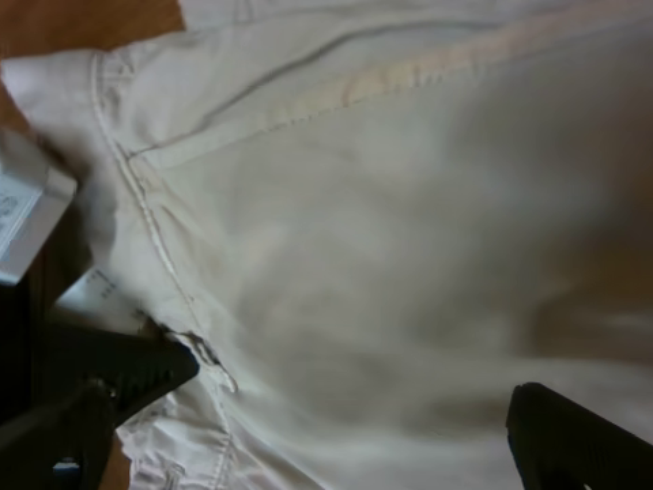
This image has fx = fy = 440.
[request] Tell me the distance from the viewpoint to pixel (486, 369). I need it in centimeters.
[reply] 16.2
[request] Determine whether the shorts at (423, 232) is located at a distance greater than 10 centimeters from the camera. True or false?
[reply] True.
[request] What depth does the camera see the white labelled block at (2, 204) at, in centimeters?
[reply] 13.1
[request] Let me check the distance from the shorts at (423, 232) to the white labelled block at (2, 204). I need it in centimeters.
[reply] 13.7
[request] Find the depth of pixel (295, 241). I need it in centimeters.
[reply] 17.6
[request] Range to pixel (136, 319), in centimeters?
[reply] 20.4
